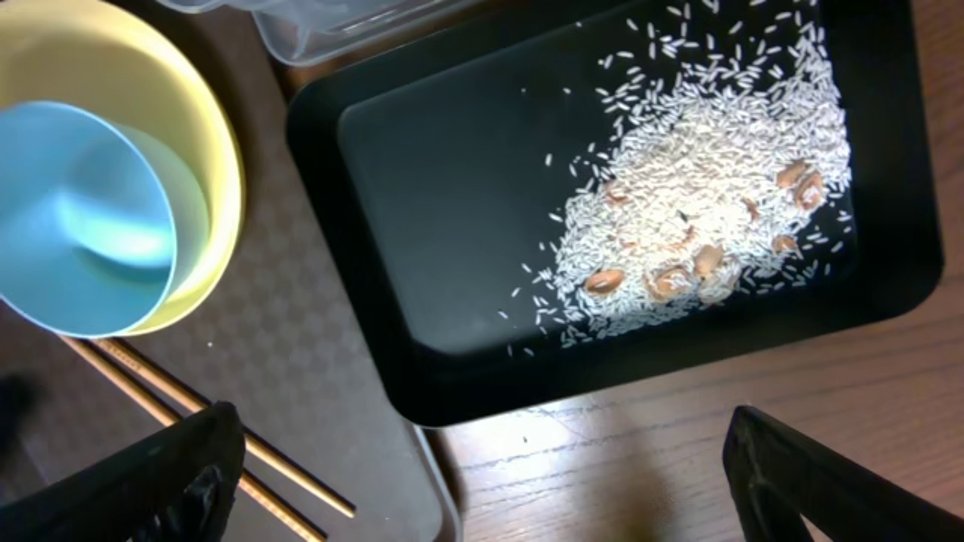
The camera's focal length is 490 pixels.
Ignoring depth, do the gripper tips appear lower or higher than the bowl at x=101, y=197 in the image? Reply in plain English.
The gripper tips are lower in the image.
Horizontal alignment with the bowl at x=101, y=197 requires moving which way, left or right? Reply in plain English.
Compared with the jaws, the bowl at x=101, y=197 is off to the left.
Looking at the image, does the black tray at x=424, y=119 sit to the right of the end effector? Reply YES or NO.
NO.
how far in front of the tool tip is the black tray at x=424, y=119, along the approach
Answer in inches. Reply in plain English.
The gripper's remaining advance to be level with the black tray at x=424, y=119 is 8 in.
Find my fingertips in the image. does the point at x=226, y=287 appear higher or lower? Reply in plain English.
The point at x=226, y=287 is higher in the image.
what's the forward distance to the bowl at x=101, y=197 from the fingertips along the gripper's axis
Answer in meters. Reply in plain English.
Looking down the gripper's axis, the fingertips are behind the bowl at x=101, y=197 by 0.20 m.
